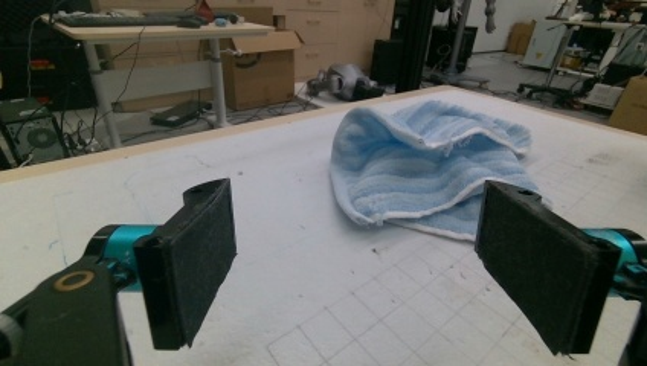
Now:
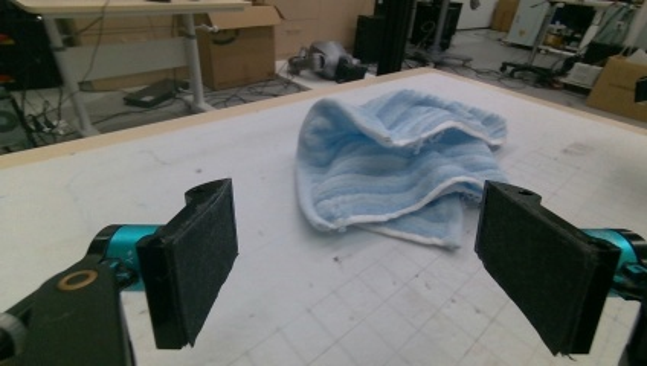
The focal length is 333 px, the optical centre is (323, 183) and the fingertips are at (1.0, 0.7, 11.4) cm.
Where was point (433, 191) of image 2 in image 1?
[464, 191]
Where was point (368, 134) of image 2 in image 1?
[401, 138]
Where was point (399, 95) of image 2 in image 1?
[426, 105]
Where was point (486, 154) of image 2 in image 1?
[512, 160]
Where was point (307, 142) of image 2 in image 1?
[341, 147]
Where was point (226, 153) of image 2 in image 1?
[264, 158]
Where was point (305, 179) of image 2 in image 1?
[341, 180]
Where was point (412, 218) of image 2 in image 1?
[444, 217]
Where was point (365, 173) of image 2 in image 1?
[398, 174]
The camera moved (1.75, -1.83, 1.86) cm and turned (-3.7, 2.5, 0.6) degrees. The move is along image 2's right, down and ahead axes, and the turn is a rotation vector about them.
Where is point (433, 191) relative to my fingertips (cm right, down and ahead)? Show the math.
In image 1: (464, 191)
Lens distortion: small
Corrected for the turn = (464, 191) rotated by (3.7, -2.5, -0.6) degrees = (447, 168)
Disparity in y = 168 - 191 = -23 px
Pixels from centre = 168 - 183 = -15 px
Depth = (focal length · move down - pixels from centre · move ahead) / disparity = (333 · (-1.83) - (-15) · 1.86) / (-23) = (-609.39 - (-27.9)) / (-23) = -581.49 / (-23) = 25.3 cm
Right of the camera = (x - centre x) · depth / focal length = (433 - 323) · 25.3 / 333 = 8.4 cm
Down from the camera = (y - centre y) · depth / focal length = (191 - 183) · 25.3 / 333 = 0.6 cm
Offset = (right, down, depth) - fingertips = (8.4, 0.6, 25.3) - (1.0, 0.7, 11.4) = (7.4, -0.1, 13.9) cm
Would the fingertips close on that exact spot? no
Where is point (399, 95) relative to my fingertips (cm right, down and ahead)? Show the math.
In image 1: (426, 105)
Lens distortion: small
Corrected for the turn = (426, 105) rotated by (3.7, -2.5, -0.6) degrees = (411, 82)
Disparity in y = 82 - 95 = -13 px
Pixels from centre = 82 - 183 = -101 px
Depth = (focal length · move down - pixels from centre · move ahead) / disparity = (333 · (-1.83) - (-101) · 1.86) / (-13) = (-609.39 - (-187.86)) / (-13) = -421.53 / (-13) = 32.4 cm
Right of the camera = (x - centre x) · depth / focal length = (399 - 323) · 32.4 / 333 = 7.4 cm
Down from the camera = (y - centre y) · depth / focal length = (95 - 183) · 32.4 / 333 = -8.6 cm
Offset = (right, down, depth) - fingertips = (7.4, -8.6, 32.4) - (1.0, 0.7, 11.4) = (6.4, -9.3, 21.0) cm
Would the fingertips close on that exact spot? no
